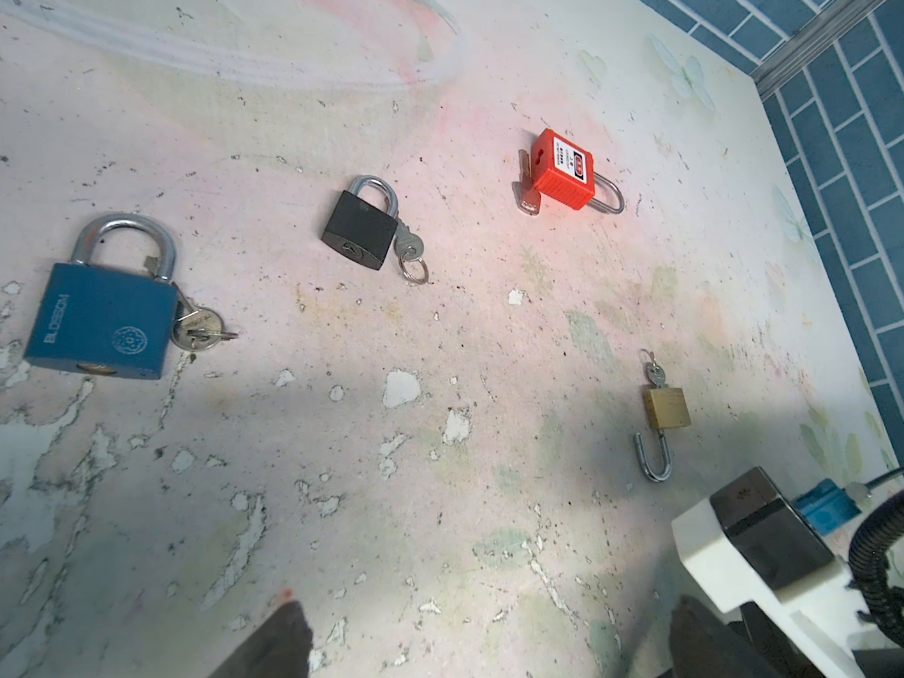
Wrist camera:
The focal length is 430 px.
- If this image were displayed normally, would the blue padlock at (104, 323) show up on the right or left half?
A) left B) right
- A
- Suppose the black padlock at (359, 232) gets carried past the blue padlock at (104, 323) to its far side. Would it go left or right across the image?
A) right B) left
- B
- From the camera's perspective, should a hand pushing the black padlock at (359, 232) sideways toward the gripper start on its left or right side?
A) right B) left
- B
